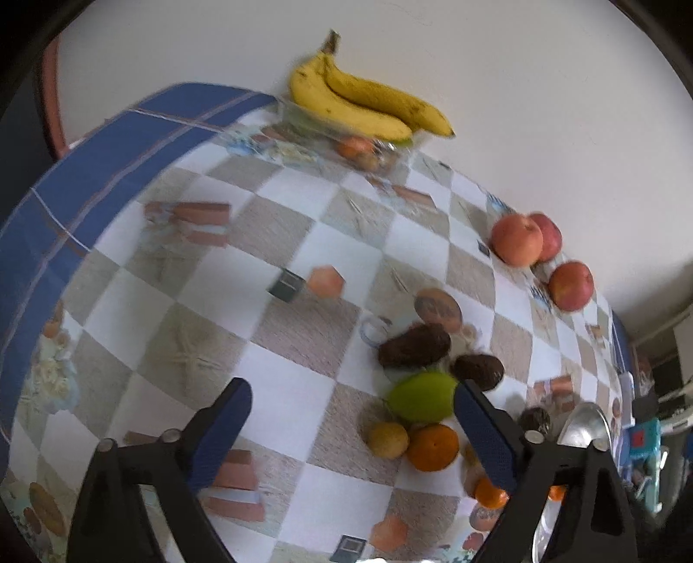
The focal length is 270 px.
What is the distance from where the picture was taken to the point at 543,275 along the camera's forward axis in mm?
339

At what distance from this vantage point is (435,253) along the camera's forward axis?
26.1 centimetres

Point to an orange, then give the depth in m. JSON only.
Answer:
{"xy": [433, 447], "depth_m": 0.152}

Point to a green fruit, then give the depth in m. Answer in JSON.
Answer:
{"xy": [422, 396], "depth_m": 0.162}

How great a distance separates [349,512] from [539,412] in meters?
0.192

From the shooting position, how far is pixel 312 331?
0.191 meters

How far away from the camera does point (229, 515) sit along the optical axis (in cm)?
11.6

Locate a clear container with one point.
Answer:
[390,150]

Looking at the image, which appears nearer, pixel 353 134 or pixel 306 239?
pixel 306 239

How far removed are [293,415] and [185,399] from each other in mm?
74

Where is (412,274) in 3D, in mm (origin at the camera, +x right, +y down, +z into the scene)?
(57, -27, 240)

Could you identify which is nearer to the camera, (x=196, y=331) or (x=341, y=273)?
(x=196, y=331)

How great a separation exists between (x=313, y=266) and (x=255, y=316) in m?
0.063

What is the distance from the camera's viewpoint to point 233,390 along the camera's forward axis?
8.8cm

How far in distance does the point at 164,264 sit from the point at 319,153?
0.225 m

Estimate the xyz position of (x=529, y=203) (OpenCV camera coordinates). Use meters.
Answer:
(0.314, -0.177, 0.365)

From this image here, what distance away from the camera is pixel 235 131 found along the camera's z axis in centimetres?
26.9

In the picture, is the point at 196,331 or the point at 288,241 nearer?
the point at 196,331

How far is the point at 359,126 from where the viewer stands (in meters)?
0.247

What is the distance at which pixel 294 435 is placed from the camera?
0.510 ft

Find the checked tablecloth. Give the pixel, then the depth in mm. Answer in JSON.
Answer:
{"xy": [295, 243], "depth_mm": 217}

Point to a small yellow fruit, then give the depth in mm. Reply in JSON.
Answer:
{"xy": [389, 440], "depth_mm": 153}
